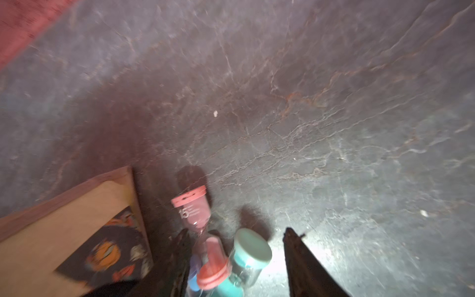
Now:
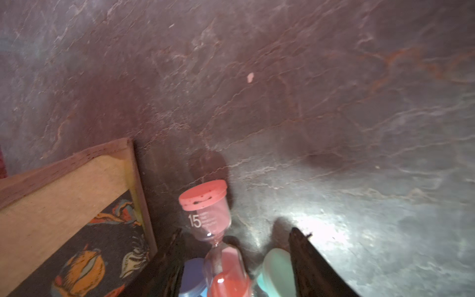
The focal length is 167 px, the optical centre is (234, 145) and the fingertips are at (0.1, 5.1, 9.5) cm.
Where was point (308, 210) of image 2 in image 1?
[261, 195]
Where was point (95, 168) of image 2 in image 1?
[104, 189]
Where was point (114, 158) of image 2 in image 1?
[117, 183]
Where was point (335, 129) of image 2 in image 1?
[268, 139]
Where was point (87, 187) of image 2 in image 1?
[100, 202]
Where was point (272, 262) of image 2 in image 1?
[240, 236]
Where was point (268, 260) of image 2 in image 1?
[237, 235]
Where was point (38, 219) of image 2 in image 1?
[71, 221]
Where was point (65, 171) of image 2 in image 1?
[84, 191]
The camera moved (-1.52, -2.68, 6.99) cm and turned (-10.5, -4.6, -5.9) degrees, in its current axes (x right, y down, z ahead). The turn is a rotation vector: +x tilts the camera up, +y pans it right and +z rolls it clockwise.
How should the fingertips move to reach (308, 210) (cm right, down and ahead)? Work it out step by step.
Same point in image 1: (261, 195)
Lens distortion: small
Corrected for the turn = (261, 195) rotated by (10.5, 4.6, 5.9) degrees = (270, 167)
Parallax in y = 167 - 210 = -43 px
Pixels from centre = 167 - 145 = 22 px
Depth = (focal length * move down - pixels from centre * move ahead) / parallax = (167 * (-2.68) - 22 * 6.99) / (-43) = (-447.56 - 153.78) / (-43) = -601.34 / (-43) = 14.0 cm
Right of the camera ≈ 6.2 cm
Down from the camera ≈ 5.0 cm
From the fingertips = (right, down, depth) - fingertips = (6.2, 5.0, 14.0) - (0.1, 5.1, 9.5) = (6.1, -0.1, 4.5) cm
If I closed now, would that point be between the fingertips? no
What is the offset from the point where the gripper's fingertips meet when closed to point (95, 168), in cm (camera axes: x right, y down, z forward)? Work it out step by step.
Same point in image 1: (104, 189)
Lens distortion: small
Corrected for the turn = (104, 189) rotated by (10.5, 4.6, 5.9) degrees = (125, 144)
Parallax in x = 125 - 95 = 30 px
Pixels from centre = 125 - 234 = -109 px
Depth = (focal length * move right - pixels from centre * move ahead) / parallax = (167 * (-1.52) - (-109) * 6.99) / 30 = (-253.84 - (-761.91)) / 30 = 508.07 / 30 = 16.9 cm
Right of the camera ≈ -14.1 cm
Down from the camera ≈ 2.1 cm
From the fingertips = (right, down, depth) - fingertips = (-14.1, 2.1, 16.9) - (0.1, 5.1, 9.5) = (-14.2, -3.0, 7.4) cm
If I closed now, would that point be between the fingertips? no
